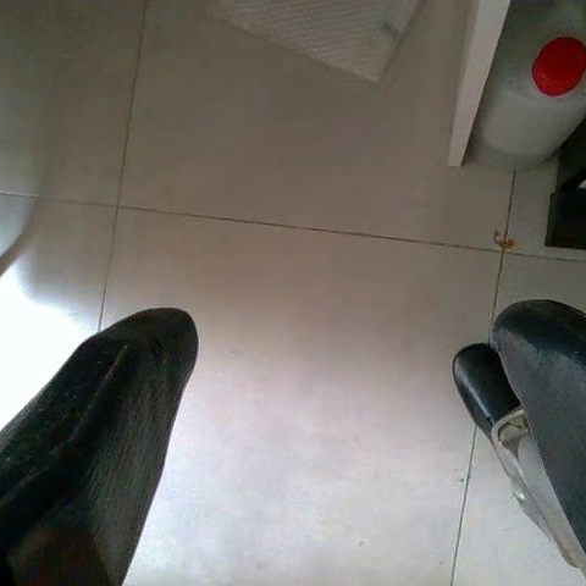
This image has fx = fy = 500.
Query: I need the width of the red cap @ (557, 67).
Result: 1.6 inches
